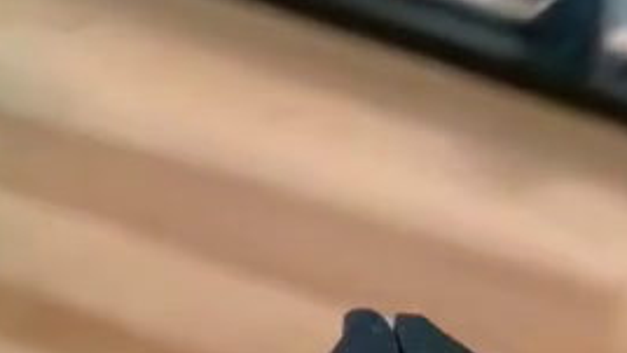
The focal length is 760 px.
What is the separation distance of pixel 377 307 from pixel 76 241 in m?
0.098

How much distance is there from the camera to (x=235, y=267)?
0.792 feet

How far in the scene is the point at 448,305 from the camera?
0.796 ft

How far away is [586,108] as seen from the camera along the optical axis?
273 mm

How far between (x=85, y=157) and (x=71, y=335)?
59 mm

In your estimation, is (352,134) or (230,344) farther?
(352,134)

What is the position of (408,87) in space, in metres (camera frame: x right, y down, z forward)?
(0.034, -0.032, 0.274)

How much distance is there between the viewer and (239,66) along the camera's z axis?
0.271 meters

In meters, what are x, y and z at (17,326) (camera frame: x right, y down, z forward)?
(-0.089, 0.045, 0.228)

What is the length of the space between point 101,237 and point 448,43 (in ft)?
0.446

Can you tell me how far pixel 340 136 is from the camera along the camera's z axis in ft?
0.865

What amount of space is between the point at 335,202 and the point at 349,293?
3.2 centimetres

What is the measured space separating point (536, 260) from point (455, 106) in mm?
62

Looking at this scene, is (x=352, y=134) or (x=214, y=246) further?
(x=352, y=134)

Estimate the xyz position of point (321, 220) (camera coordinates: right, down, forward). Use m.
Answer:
(0.003, 0.015, 0.250)

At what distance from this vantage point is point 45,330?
228 mm

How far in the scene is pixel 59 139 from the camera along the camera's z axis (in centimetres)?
25.4

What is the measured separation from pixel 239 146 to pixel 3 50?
0.292ft

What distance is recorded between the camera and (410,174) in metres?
0.261

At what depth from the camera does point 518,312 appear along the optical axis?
0.799 feet

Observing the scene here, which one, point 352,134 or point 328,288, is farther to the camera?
point 352,134
